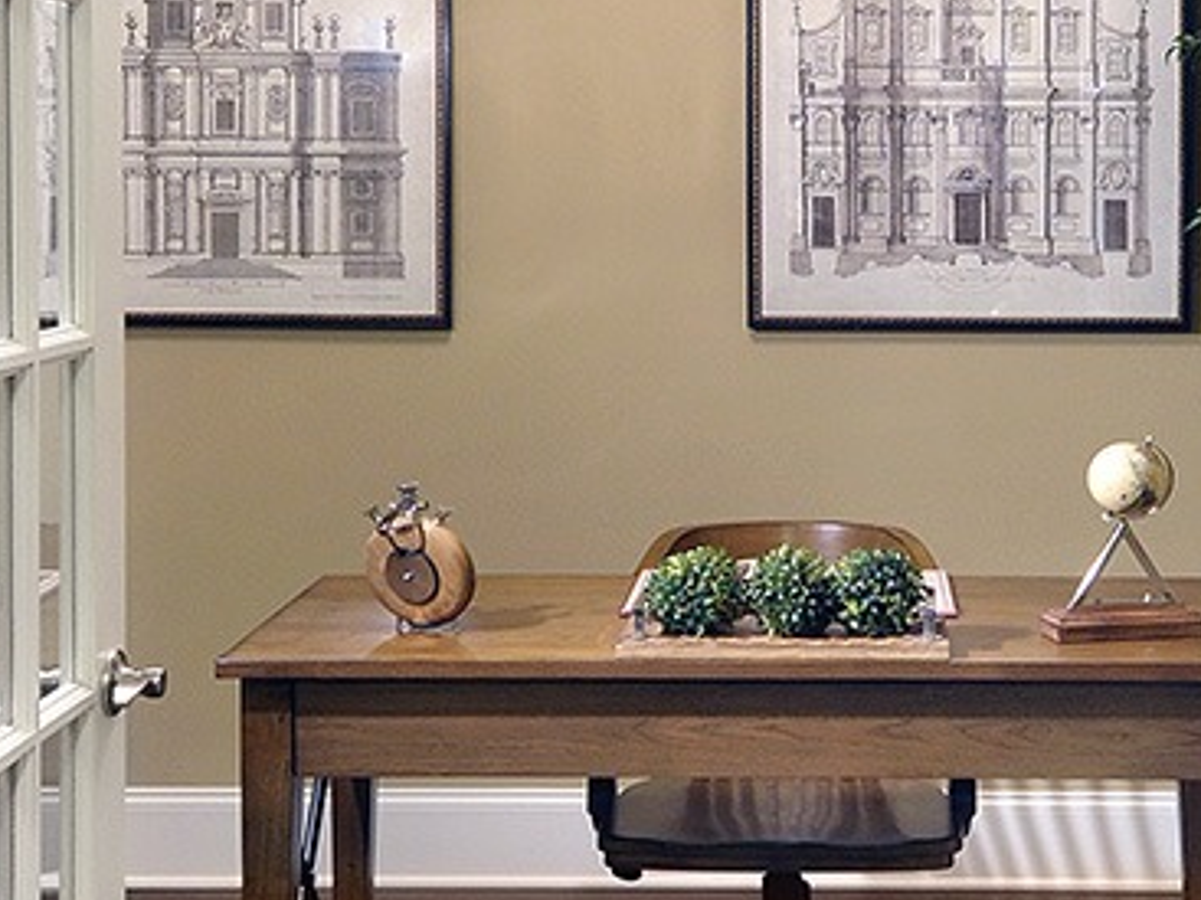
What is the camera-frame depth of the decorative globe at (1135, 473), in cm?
431.2
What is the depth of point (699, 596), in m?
4.211
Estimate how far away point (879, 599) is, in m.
4.223
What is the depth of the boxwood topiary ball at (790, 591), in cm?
420.7
